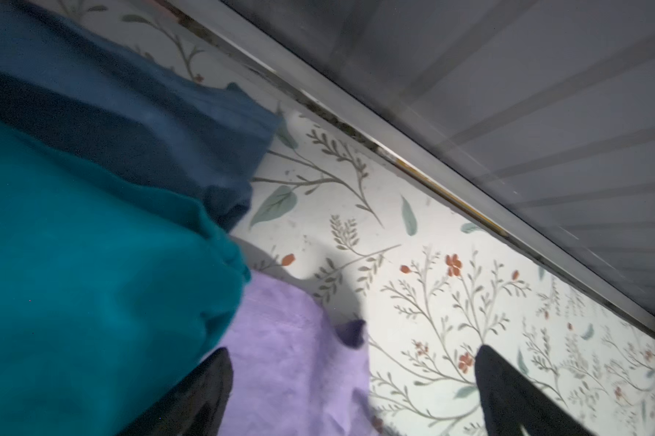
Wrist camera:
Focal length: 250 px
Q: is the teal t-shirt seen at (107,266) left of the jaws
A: yes
